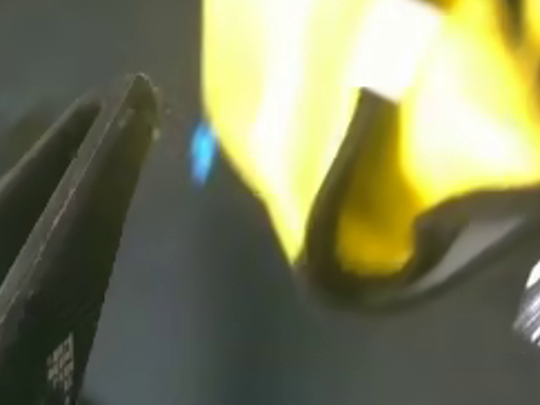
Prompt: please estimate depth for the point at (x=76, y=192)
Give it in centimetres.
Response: about 10 centimetres

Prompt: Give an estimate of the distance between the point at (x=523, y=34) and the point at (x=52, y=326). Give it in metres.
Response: about 0.18 metres

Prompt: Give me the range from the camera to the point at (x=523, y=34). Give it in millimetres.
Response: about 218 millimetres

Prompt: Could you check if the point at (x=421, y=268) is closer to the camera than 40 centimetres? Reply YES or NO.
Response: YES

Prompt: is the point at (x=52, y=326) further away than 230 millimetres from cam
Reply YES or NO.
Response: NO

